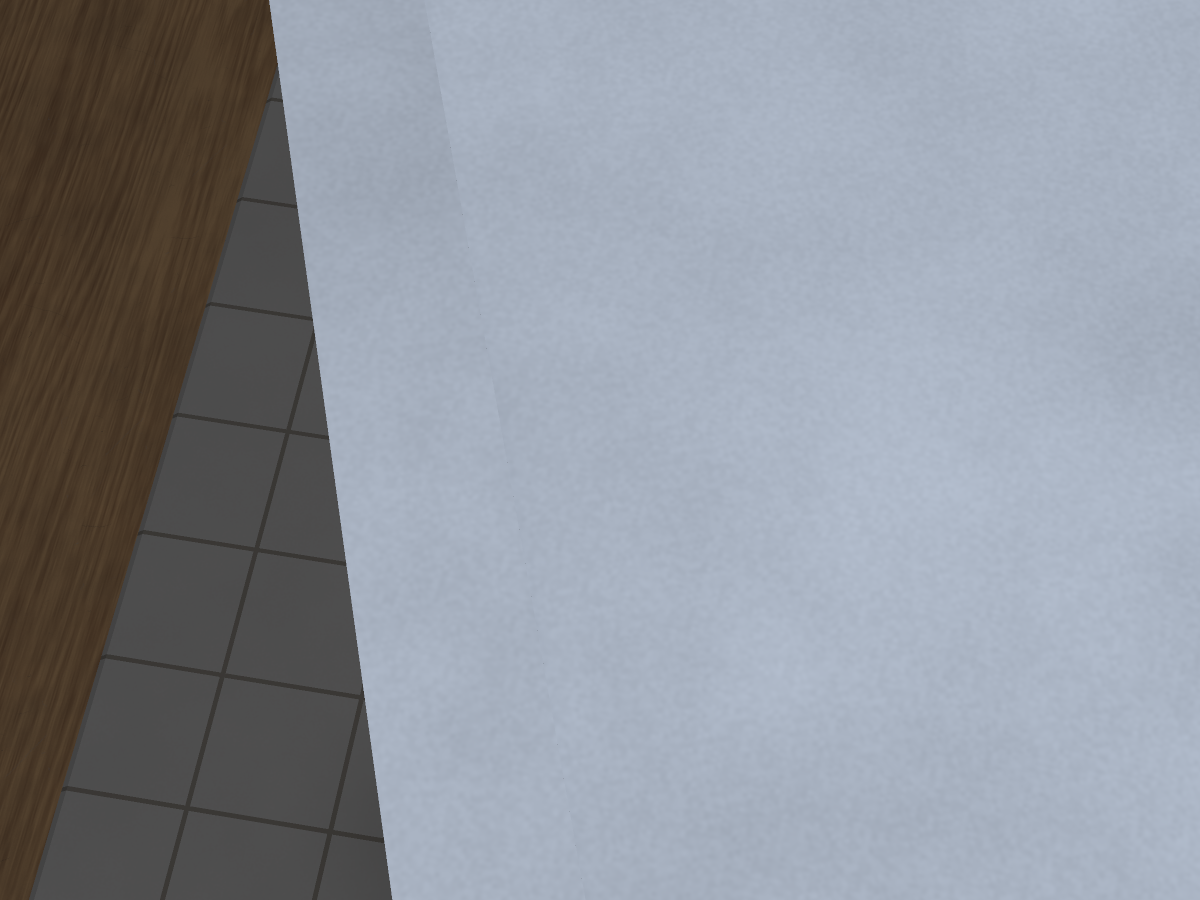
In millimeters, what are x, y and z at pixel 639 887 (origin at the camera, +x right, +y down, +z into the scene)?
(3, 38, 199)

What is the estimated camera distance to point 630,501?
21.8cm

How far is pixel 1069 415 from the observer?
22.3cm

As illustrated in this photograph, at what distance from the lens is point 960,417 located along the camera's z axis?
0.223 m

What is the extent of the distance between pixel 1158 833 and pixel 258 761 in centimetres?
49.2

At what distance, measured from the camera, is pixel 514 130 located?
0.783ft

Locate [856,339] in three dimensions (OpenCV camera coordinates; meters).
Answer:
(0.025, -0.011, 0.227)

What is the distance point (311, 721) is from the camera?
0.674 metres

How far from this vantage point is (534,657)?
0.209m

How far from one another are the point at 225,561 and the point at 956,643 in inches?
20.06

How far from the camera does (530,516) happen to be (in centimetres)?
21.7

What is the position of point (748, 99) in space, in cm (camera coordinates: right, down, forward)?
(1.6, -3.7, 24.1)

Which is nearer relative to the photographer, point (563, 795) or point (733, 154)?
point (563, 795)

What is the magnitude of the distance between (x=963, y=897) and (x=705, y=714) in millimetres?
28

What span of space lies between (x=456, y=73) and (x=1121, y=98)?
0.231 feet

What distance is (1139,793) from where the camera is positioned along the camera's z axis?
204 millimetres

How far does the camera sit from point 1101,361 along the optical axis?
0.742ft

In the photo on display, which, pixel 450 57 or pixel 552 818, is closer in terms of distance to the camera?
pixel 552 818

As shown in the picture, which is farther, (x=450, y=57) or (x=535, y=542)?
(x=450, y=57)

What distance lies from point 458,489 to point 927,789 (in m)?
0.052

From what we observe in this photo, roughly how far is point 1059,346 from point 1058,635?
32 mm
